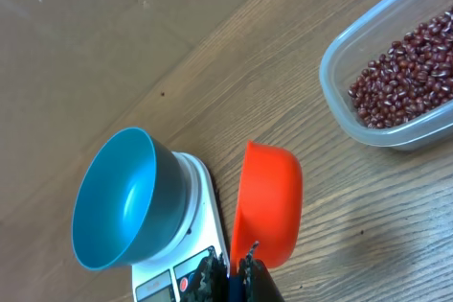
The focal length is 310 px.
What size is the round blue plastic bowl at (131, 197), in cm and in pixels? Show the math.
Physical size ≈ 15.7 cm
Edges: (97, 270), (160, 144)
Size in the image = sqrt((160 - 97)^2 + (270 - 144)^2) = 141 px
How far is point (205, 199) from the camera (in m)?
0.38
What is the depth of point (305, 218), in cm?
31.2
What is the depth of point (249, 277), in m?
0.08
